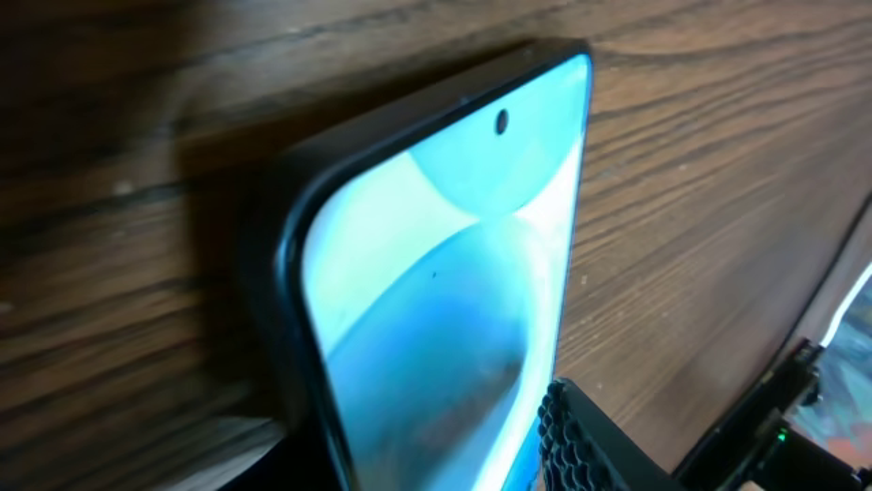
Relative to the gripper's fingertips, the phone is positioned 0.2 cm left, 5.0 cm up and 1.9 cm back.
